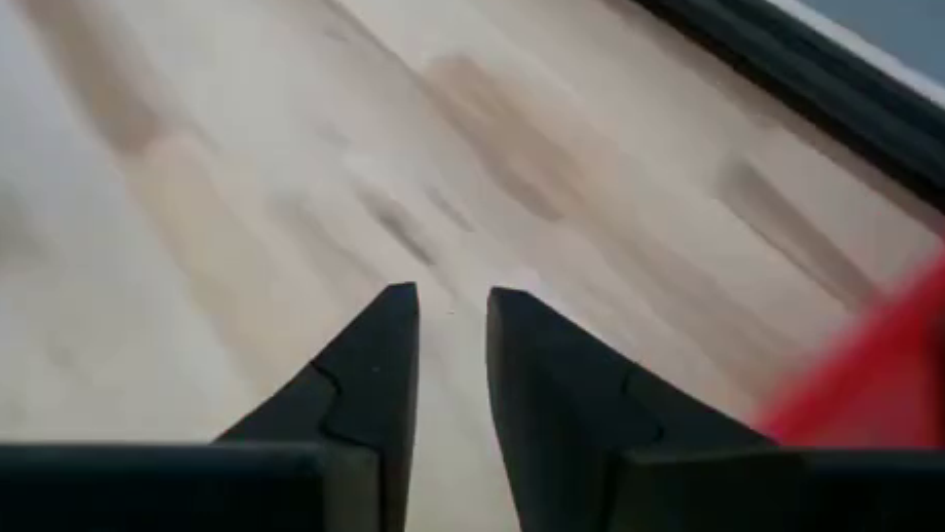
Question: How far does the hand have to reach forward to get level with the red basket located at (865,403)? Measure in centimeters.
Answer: The red basket located at (865,403): 7.3 centimeters.

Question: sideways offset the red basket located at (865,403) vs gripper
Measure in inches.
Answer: 5.4 inches right to line up with the red basket located at (865,403).

